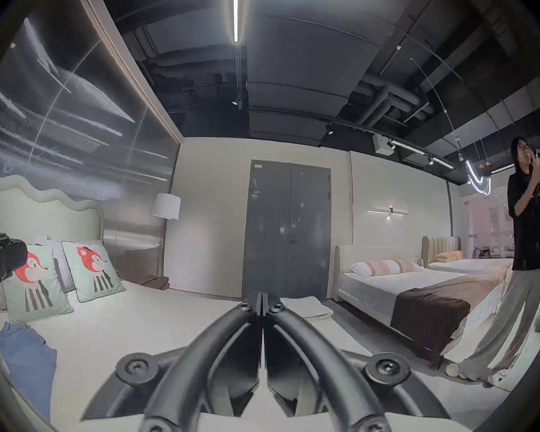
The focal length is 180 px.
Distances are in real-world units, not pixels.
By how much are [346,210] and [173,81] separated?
410.7 cm

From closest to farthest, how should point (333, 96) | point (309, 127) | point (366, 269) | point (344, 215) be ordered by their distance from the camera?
point (333, 96) → point (366, 269) → point (309, 127) → point (344, 215)

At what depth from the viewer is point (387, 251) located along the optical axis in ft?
9.093

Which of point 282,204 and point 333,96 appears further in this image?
point 282,204

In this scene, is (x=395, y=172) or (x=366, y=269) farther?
(x=395, y=172)

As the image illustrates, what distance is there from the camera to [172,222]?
2721 mm

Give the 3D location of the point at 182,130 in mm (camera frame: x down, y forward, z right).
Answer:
(-1696, 2991, -1728)

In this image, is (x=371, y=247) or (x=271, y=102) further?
(x=371, y=247)

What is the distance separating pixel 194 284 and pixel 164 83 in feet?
12.481

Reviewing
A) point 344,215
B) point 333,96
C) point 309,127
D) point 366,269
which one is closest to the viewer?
point 333,96

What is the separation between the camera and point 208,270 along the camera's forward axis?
8.793 ft

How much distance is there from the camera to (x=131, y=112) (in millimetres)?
1437

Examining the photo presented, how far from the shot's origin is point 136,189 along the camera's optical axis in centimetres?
182.5

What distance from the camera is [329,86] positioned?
1722 mm

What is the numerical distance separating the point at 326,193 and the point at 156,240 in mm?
2922

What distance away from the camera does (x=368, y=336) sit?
1396 mm

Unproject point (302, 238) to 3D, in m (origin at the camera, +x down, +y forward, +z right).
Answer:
(0.377, 2.907, 0.544)

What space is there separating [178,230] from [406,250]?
13.834ft

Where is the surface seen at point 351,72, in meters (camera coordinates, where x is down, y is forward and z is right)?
(-1.592, 1.419, 0.907)

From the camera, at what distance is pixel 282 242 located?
2.869 metres

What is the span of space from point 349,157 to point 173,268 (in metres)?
3.798

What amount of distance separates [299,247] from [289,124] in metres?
2.010

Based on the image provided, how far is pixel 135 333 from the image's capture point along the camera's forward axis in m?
0.516
